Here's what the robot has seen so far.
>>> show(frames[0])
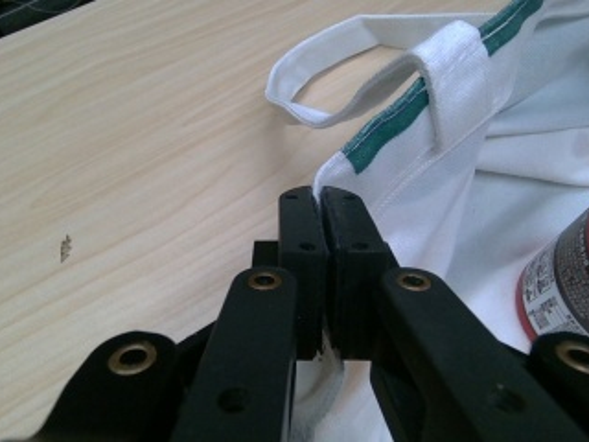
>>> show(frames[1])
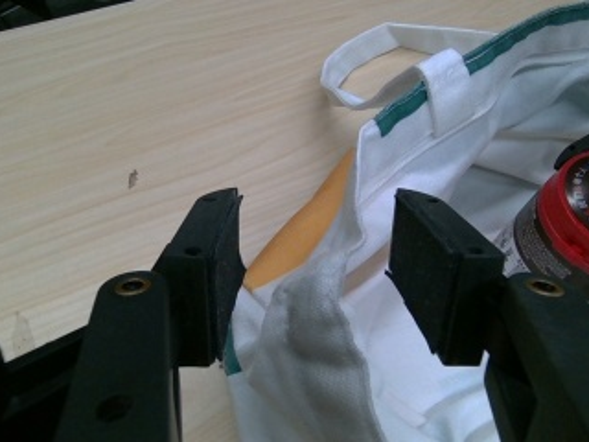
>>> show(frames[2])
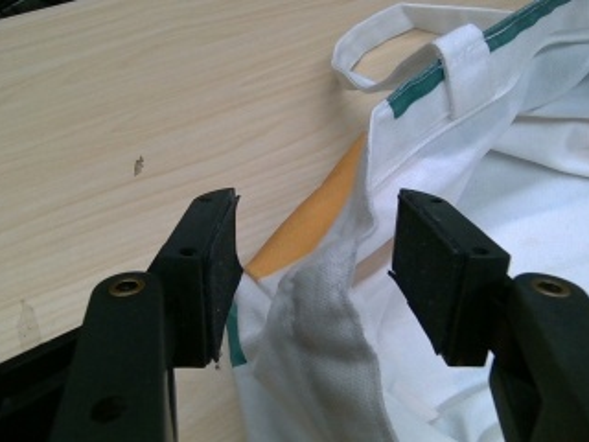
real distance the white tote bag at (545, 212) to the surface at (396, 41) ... 182 millimetres
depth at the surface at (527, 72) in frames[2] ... 213 millimetres
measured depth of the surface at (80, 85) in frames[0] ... 277 millimetres
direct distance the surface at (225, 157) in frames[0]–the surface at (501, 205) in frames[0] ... 154 millimetres
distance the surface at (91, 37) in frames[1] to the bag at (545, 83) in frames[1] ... 354 millimetres
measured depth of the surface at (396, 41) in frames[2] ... 330 millimetres
